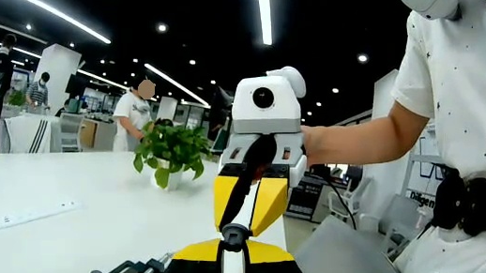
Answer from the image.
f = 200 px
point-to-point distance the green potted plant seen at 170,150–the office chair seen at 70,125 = 274cm
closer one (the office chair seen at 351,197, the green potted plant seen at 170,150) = The green potted plant
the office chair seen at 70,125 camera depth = 233cm
